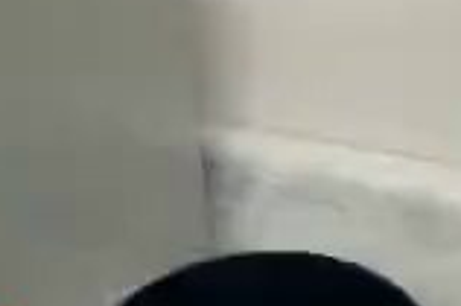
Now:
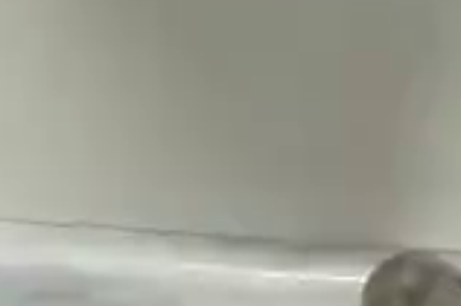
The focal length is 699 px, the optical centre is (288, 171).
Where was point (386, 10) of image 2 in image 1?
out of view
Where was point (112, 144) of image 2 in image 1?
out of view
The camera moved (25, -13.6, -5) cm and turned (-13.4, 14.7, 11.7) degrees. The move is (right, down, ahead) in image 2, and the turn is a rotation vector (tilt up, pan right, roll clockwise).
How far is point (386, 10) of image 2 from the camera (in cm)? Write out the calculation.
Same point in image 1: out of view, so can't triangulate
Depth ≈ 31.4 cm
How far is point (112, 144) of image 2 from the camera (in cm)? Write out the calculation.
Same point in image 1: out of view, so can't triangulate
Depth ≈ 39.1 cm
